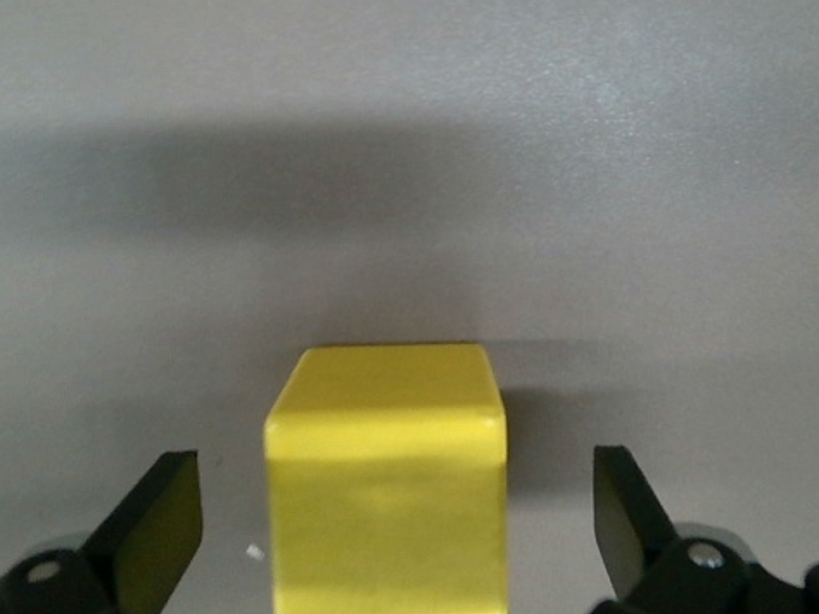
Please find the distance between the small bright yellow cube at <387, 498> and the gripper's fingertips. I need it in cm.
2.6
